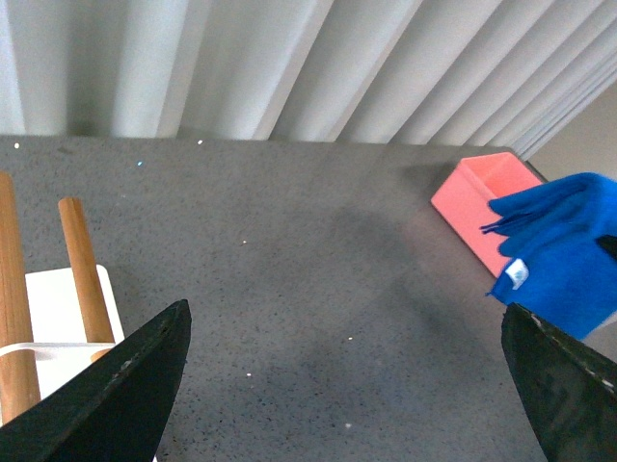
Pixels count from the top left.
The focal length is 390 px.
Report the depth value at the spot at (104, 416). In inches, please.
Looks like 2.6in.
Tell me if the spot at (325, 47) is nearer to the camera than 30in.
Yes
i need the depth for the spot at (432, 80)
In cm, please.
Maybe 72.3cm.
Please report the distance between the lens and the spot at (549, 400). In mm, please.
Depth: 82mm.
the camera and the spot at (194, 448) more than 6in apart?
Yes
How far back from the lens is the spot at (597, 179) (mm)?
The spot at (597, 179) sits about 336mm away.
